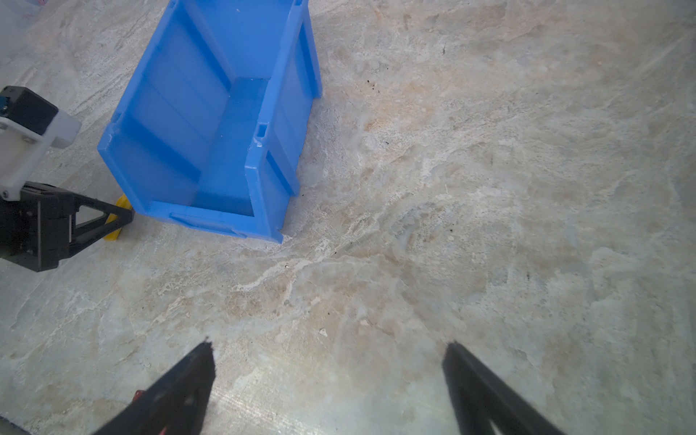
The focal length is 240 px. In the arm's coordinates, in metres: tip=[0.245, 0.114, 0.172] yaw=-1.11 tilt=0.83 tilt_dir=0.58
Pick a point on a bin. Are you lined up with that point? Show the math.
Bin: pixel (263, 176)
Where the gripper would land if it went straight down: (353, 328)
Offset right in the image ~ -0.065 m
Offset up in the image ~ 0.114 m
Image right, in the arm's axes = (cos(yaw), sin(yaw)) = (cos(-1.11), sin(-1.11)) = (0.445, -0.896)
Image up, in the arm's axes = (-sin(yaw), cos(yaw)) = (0.896, 0.445)
Move = offset right * image right + offset up * image up = -0.065 * (0.445, -0.896) + 0.114 * (0.896, 0.445) = (0.073, 0.109) m
Target = tip + move = (0.245, 0.114) + (0.073, 0.109) = (0.318, 0.223) m
Length of the move = sqrt(0.073**2 + 0.109**2) = 0.131 m
Lined up (within 0.02 m)? 0.131 >= 0.02, so no
